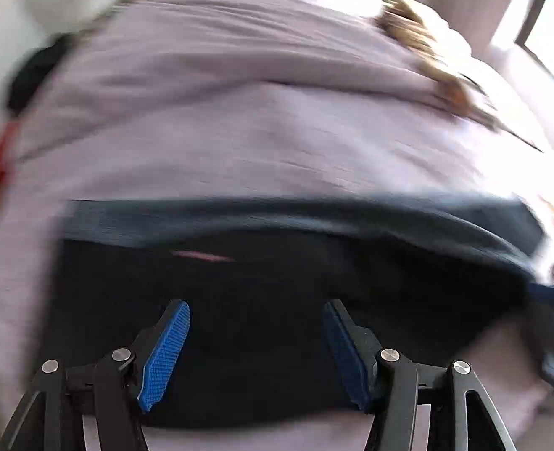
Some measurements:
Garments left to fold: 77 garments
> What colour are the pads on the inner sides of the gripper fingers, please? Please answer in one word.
Blue
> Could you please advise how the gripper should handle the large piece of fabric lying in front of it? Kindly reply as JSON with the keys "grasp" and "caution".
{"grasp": "Pinch a raised fold or an edge of the fabric gently between both fingers, then lift slowly.", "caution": "Avoid catching the bed covering underneath along with it."}
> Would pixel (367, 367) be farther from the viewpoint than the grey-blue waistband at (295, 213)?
Nope.
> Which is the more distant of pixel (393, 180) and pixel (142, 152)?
Pixel (393, 180).
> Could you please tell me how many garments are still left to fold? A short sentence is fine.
There are 77 garments left to fold.
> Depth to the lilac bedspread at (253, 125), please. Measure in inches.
Around 11.7 inches.
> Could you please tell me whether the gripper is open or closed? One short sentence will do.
The gripper is open, with a wide gap between its fingers.
